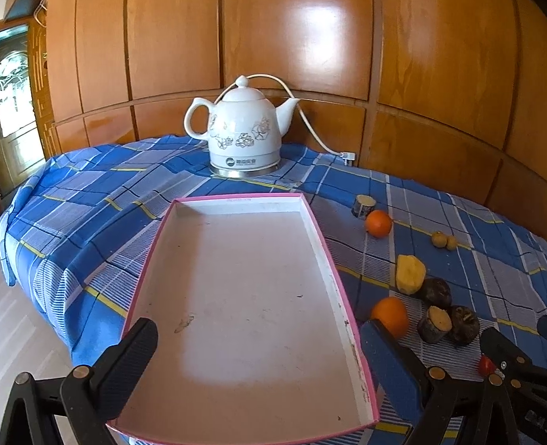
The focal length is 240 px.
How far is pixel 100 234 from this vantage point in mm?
269

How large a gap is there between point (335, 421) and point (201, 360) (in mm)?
118

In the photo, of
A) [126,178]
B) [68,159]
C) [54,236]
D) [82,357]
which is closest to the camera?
[82,357]

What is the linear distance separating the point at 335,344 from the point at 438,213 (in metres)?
0.37

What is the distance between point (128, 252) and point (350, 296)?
0.28m

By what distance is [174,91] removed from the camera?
62.6 centimetres

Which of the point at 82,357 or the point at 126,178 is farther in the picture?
the point at 126,178

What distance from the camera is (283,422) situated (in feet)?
0.43

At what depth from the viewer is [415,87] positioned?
425 millimetres

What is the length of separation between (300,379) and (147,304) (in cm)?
15.9

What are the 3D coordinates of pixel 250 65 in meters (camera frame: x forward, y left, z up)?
(0.527, 0.050, 0.404)

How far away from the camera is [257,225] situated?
327 mm

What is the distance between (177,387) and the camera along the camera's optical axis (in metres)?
0.15

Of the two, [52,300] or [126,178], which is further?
[126,178]

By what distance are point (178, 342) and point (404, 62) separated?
25.32 inches

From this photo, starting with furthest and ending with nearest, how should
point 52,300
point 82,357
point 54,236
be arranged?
point 54,236 → point 52,300 → point 82,357

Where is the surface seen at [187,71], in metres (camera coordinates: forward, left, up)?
(0.578, 0.237, 0.446)

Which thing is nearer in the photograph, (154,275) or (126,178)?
(154,275)

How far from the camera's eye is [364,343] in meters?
0.10

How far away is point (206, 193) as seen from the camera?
0.41m

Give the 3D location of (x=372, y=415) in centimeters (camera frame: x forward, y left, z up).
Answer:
(11.4, -6.9, -12.4)

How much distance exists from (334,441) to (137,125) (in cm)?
96.9

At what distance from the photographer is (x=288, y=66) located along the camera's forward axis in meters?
0.50
